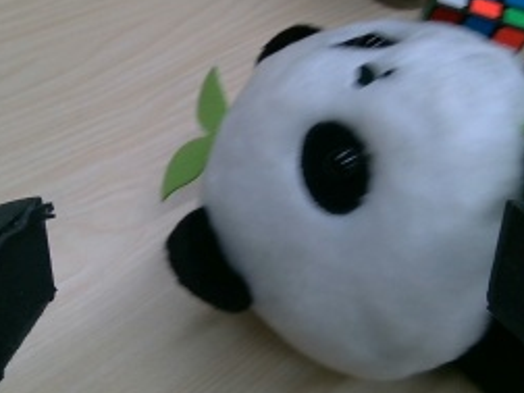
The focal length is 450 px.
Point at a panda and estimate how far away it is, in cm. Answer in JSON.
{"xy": [377, 154], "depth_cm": 12.9}
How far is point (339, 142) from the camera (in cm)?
13.5
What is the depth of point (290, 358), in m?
0.190
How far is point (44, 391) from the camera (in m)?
0.174
